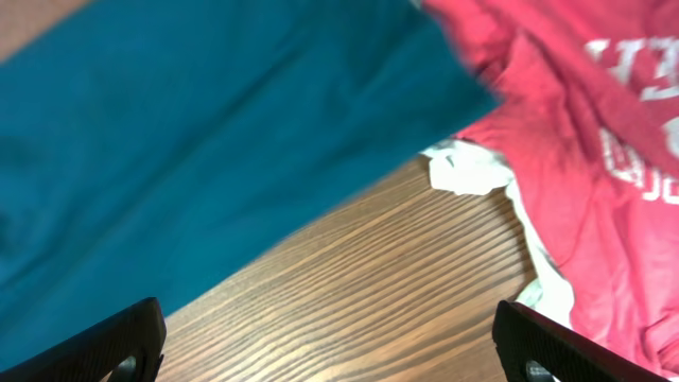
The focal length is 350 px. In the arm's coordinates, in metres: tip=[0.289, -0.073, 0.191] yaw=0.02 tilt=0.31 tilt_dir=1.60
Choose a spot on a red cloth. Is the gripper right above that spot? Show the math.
Red cloth: at (576, 57)
Spot straight below the gripper: (338, 202)
Error right in the picture ≈ 0.180 m
Error up in the picture ≈ 0.115 m
Picture right, in the arm's axes = (cos(yaw), sin(yaw)) = (cos(0.02), sin(0.02)) = (1.000, 0.020)
Picture up, in the arm's axes = (-sin(yaw), cos(yaw)) = (-0.020, 1.000)
Move = error right × picture right + error up × picture up = 0.180 × (1.000, 0.020) + 0.115 × (-0.020, 1.000) = (0.178, 0.119) m
Goal = tip + move = (0.289, -0.073) + (0.178, 0.119) = (0.467, 0.046) m
Length of the move = √(0.178² + 0.119²) = 0.214 m
Lined up (within 0.02 m)? 0.214 ≥ 0.02, so no
